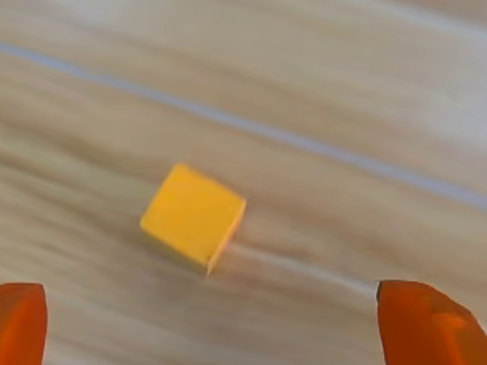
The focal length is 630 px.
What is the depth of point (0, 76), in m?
0.361
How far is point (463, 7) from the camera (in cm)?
36.7
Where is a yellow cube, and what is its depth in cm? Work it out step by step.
Pixel: (193, 216)
Edges: (156, 194), (230, 238)
Apparent span = √((230 − 156)² + (238 − 194)²) = 86 px
Real span ≈ 4.2 cm
Depth = focal length × real span ÷ apparent span = 630 × 4.2 ÷ 86 = 30.8 cm
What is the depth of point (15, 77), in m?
0.361
